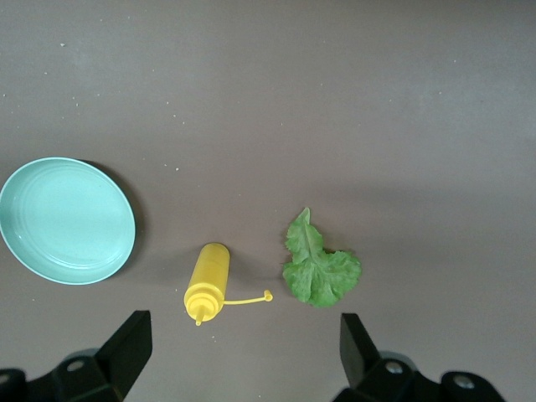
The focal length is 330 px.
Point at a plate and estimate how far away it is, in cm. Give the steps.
Pixel: (68, 225)
Opposite edges: (67, 158), (67, 283)
Span in the image = 283 - 158 = 125 px
True span: about 19.6 cm
Distance from the camera = focal length * true span / span in the image = 330 * 19.6 / 125 = 51.7 cm
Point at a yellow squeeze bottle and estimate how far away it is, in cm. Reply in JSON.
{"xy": [205, 301], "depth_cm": 37.5}
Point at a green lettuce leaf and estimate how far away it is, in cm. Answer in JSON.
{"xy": [319, 276], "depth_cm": 52.1}
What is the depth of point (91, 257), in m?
0.512
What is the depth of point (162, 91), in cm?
45.5
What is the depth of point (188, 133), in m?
0.471
